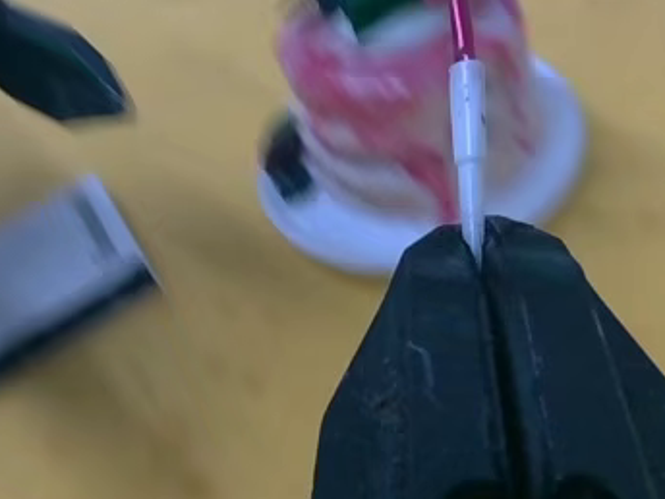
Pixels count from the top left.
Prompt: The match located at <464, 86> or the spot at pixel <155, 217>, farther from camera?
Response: spot at pixel <155, 217>

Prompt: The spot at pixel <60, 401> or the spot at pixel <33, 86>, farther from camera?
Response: spot at pixel <60, 401>

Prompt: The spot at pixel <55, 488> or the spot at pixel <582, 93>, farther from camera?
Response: spot at pixel <582, 93>

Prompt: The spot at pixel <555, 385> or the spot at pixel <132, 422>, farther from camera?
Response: spot at pixel <132, 422>

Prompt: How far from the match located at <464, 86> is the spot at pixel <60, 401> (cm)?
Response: 19.9

